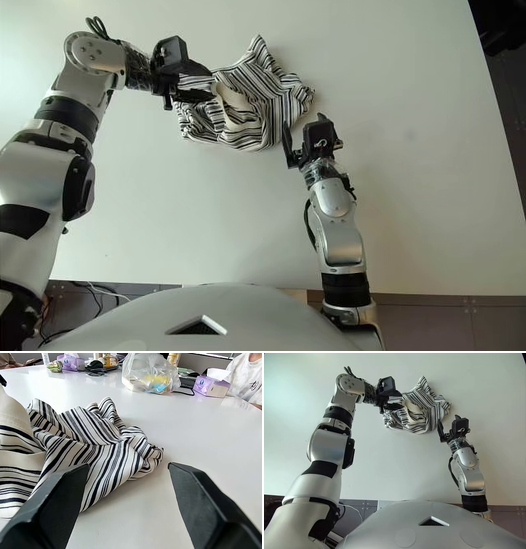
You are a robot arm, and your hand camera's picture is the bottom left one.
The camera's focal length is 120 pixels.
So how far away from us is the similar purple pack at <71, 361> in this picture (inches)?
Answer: 25.9
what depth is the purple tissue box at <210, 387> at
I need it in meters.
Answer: 0.536
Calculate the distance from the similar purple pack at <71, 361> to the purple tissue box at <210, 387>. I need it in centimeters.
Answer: 70.3
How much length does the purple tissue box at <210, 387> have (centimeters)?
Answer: 14.7
